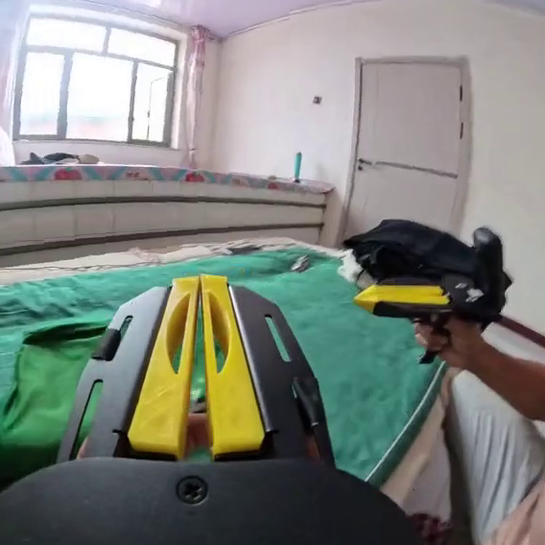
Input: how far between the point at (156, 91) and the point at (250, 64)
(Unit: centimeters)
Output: That's roughly 143.2 centimeters.
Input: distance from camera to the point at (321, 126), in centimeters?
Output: I'd estimate 293.2 centimeters.
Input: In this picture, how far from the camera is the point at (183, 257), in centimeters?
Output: Somewhere near 100.3 centimeters.
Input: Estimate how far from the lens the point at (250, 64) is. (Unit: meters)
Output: It's 3.291 meters away.
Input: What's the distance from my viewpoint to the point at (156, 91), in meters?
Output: 3.179 meters.
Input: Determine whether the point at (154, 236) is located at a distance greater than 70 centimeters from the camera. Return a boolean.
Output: True
